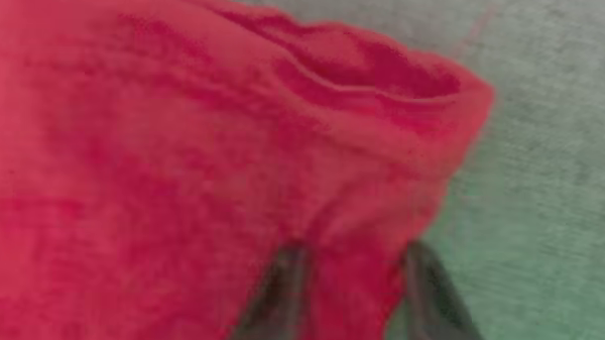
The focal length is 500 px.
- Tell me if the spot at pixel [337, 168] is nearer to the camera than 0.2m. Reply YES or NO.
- YES
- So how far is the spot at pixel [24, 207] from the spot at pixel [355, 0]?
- 7.9cm or so.
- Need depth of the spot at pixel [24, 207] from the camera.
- Roughly 10.2cm.
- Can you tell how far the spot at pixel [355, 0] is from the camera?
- It's about 10.6cm away.
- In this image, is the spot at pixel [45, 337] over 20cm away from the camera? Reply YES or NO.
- NO
